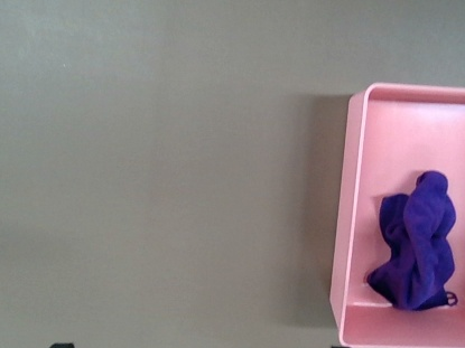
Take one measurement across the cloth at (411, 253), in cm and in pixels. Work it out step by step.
Real size: about 15.4 cm
Endpoints: (410, 193), (412, 310)
Apparent size = sqrt((412 - 410)^2 + (310 - 193)^2) = 117 px
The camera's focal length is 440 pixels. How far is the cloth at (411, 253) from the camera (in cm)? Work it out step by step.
Depth = focal length * real size / apparent size = 440 * 15.4 / 117 = 57.9 cm
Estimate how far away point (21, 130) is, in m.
0.580
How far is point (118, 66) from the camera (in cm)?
56.2
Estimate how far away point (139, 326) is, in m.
0.641
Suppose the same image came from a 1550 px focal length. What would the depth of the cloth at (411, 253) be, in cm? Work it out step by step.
Depth = focal length * real size / apparent size = 1550 * 15.4 / 117 = 204.0 cm
